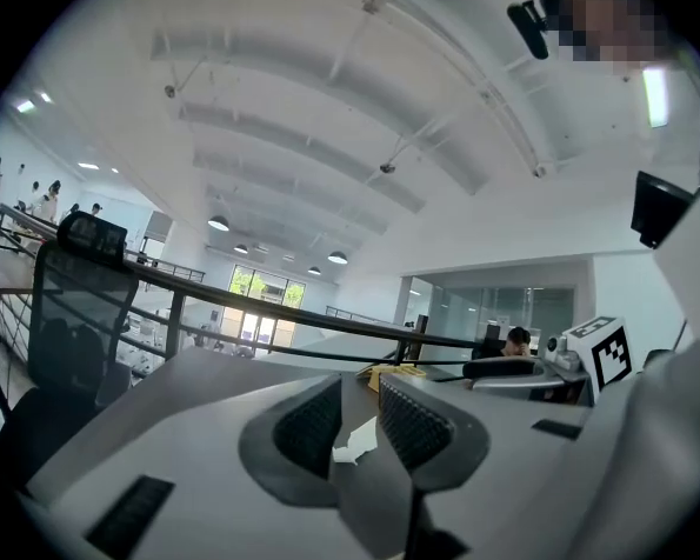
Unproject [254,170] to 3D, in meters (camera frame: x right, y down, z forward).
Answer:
(-2.424, -2.786, 3.832)

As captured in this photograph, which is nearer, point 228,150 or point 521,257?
point 521,257

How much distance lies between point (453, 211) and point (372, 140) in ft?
6.423

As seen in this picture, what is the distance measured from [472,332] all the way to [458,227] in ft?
9.185

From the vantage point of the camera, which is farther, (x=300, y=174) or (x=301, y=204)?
(x=301, y=204)

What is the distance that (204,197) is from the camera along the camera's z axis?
4.554 meters

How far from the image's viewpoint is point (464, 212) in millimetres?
2735

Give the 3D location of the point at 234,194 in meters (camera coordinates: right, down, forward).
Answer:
(-3.510, -2.602, 4.635)

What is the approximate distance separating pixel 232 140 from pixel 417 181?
3.977m

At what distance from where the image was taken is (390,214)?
4545mm

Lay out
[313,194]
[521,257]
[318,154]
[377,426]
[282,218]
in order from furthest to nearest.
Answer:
1. [282,218]
2. [313,194]
3. [318,154]
4. [521,257]
5. [377,426]

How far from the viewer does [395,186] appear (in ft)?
11.486

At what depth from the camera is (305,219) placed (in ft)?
18.020

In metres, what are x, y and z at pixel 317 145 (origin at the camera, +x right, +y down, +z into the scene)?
(-0.653, -2.580, 2.932)

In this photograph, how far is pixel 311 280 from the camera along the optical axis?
20.911 ft

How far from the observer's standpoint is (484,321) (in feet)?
11.961

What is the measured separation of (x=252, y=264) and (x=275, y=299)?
156.8 cm

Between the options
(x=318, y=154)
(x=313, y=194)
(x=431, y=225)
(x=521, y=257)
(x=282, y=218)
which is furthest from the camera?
(x=282, y=218)

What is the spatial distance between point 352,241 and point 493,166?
482.9 centimetres

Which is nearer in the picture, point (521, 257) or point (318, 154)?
point (521, 257)

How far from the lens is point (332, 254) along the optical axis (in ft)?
15.351

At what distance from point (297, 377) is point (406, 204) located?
4031mm

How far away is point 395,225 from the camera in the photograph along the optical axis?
4.762 m
